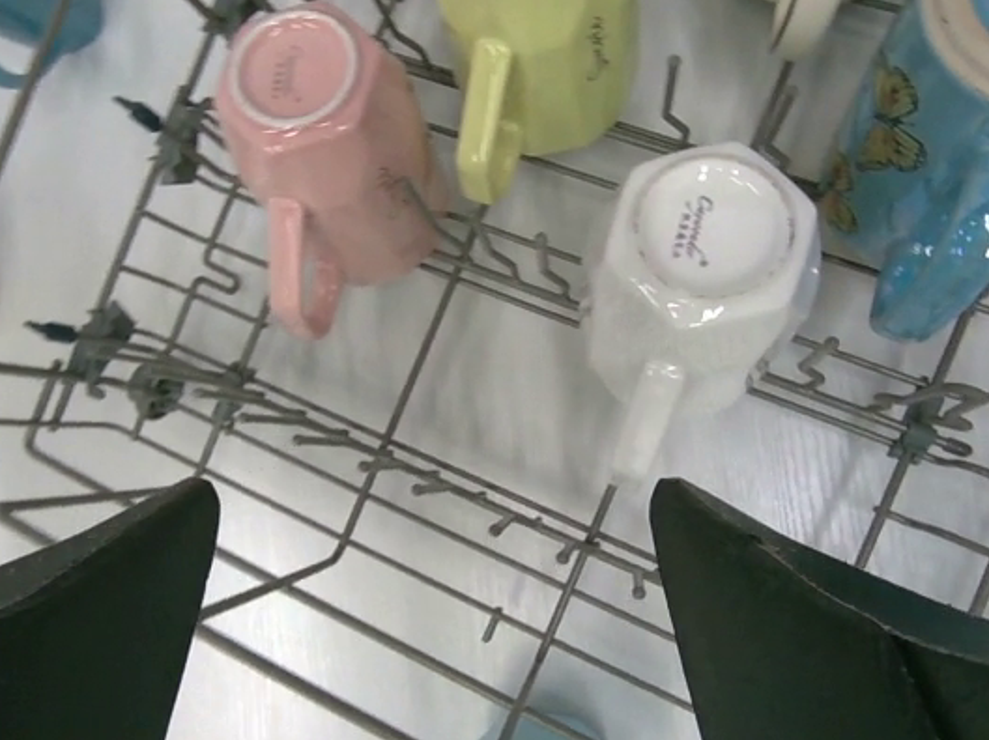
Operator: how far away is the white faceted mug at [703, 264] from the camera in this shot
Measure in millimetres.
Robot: 219 mm
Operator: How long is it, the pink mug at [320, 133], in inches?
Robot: 4.9 in
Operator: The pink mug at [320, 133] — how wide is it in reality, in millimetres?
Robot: 76 mm
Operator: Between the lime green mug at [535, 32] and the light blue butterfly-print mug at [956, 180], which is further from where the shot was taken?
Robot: The lime green mug
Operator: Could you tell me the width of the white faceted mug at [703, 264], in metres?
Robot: 0.097 m
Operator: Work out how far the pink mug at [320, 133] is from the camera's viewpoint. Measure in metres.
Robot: 0.253 m
